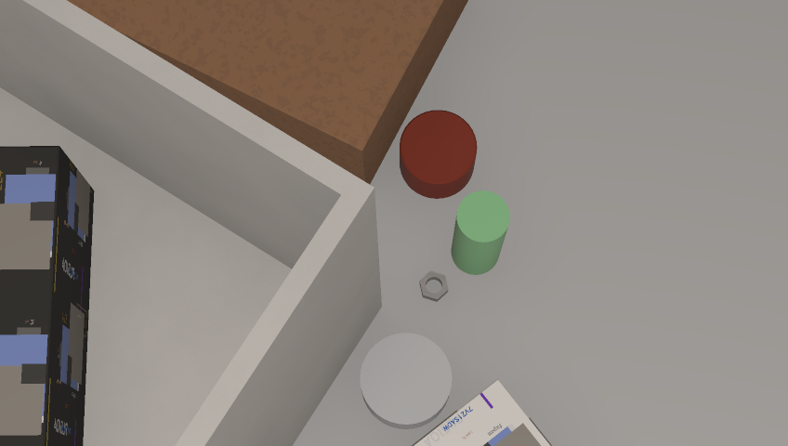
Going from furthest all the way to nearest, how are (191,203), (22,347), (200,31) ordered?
(191,203) → (200,31) → (22,347)

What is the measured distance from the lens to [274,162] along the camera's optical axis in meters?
0.512

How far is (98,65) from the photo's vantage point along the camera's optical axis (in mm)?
540

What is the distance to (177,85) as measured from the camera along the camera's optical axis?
0.506 m

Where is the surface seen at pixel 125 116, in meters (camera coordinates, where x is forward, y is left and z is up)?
(0.602, 0.113, 0.045)

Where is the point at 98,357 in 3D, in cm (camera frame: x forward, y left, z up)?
(70.2, 14.5, -6.6)

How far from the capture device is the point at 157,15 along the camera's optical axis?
2.200ft

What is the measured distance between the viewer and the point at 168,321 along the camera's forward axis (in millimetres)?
706

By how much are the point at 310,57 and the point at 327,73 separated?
1.1cm

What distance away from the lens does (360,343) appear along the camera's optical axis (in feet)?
2.316

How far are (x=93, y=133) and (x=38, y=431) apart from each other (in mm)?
154

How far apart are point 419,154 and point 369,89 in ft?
0.174

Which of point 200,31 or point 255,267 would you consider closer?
point 200,31

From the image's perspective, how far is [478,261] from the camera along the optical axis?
68.4 cm

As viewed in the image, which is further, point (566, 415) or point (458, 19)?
point (458, 19)

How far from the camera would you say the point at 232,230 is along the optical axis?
0.713m

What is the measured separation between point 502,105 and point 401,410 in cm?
16.8
